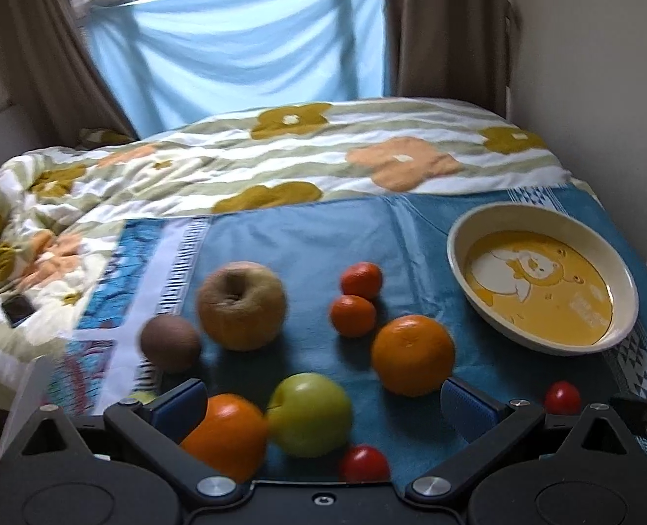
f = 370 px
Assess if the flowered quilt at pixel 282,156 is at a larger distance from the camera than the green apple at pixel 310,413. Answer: yes
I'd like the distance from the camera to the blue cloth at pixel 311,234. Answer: about 0.408 metres
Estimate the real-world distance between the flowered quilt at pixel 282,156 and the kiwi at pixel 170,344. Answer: about 0.818 metres
